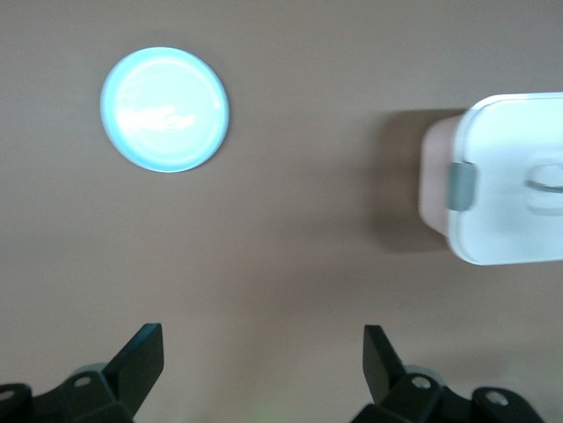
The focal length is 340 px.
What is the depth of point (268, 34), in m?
0.53
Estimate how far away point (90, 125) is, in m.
0.53
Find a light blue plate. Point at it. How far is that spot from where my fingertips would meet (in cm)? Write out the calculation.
Where the fingertips would meet: at (262, 344), depth ≈ 16.4 cm
Light blue plate: at (163, 103), depth ≈ 53.2 cm
Ahead = object depth - fingertip depth = 53.2 - 16.4 = 36.8 cm
Right of the fingertips ≈ -18.0 cm
Down from the fingertips ≈ -23.7 cm
Straight-line distance = √(ahead² + right² + down²) = √(36.8² + (-18.0)² + (-23.7)²) = 47.3 cm
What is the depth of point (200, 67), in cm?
51.8
